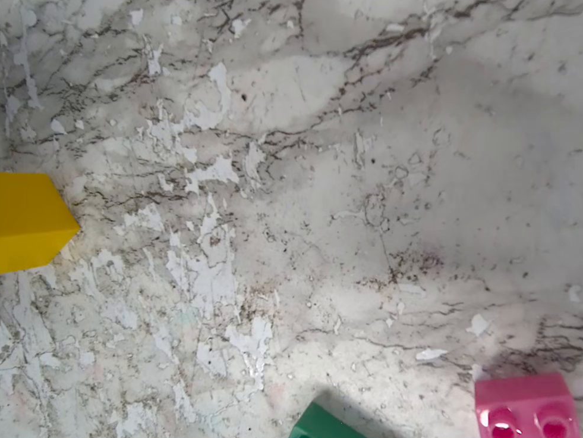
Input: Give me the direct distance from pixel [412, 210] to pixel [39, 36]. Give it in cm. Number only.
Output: 19.2
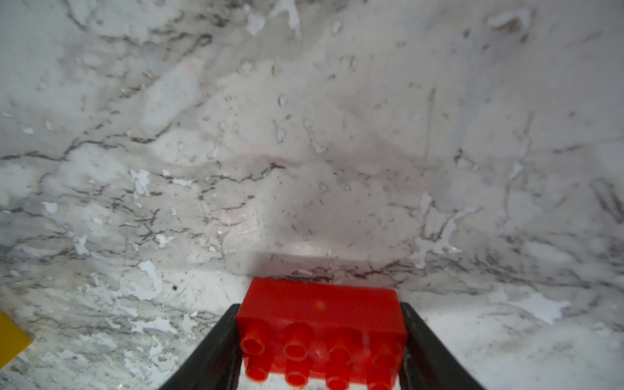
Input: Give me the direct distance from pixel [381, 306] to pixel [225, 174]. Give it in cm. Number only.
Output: 7.7
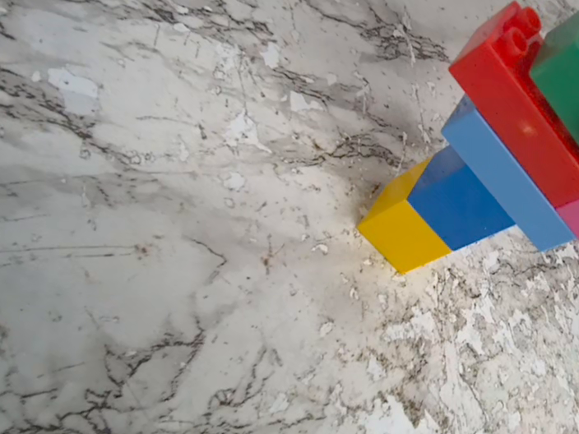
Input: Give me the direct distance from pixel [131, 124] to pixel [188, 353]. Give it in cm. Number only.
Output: 8.1
